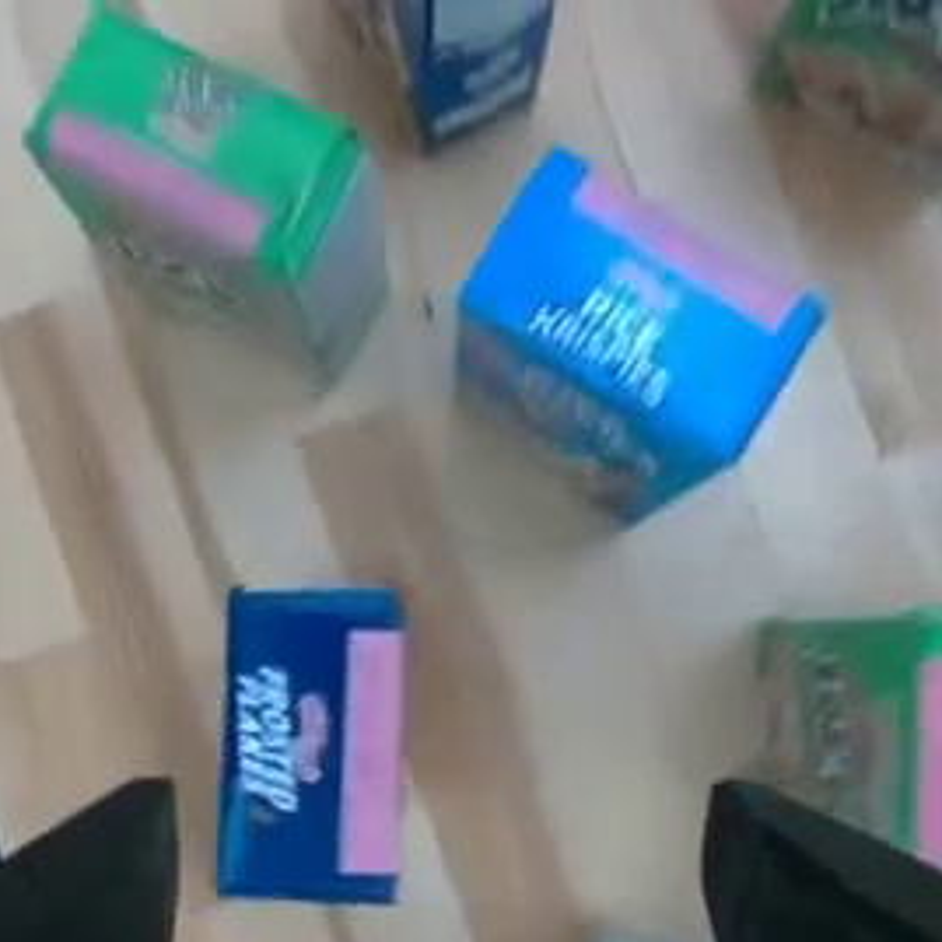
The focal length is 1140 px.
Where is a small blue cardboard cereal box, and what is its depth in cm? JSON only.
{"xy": [635, 337], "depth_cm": 25.3}
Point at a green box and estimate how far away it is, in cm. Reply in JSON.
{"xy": [940, 702], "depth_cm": 24.3}
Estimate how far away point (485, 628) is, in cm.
37.7
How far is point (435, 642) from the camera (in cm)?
37.8
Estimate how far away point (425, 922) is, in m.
0.378
